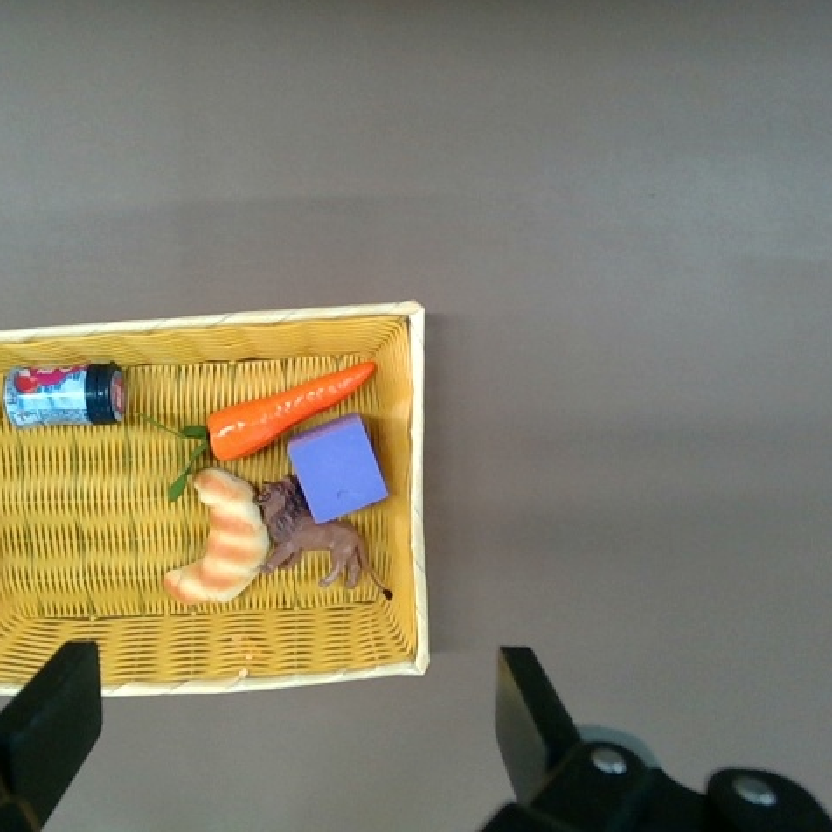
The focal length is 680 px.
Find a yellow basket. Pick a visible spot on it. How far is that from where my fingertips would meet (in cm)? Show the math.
Where the fingertips would meet: pixel (305, 661), depth ≈ 16.4 cm
Yellow basket: pixel (49, 526), depth ≈ 57.0 cm
Forward = object depth - fingertip depth = 57.0 - 16.4 = 40.6 cm
Right of the fingertips ≈ -24.4 cm
Down from the fingertips ≈ 3.5 cm
Distance = sqrt(forward^2 + right^2 + down^2) = sqrt(40.6^2 + (-24.4)^2 + 3.5^2) = 47.5 cm
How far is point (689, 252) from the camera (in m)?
0.547
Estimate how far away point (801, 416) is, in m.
0.570
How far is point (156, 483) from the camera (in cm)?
56.5
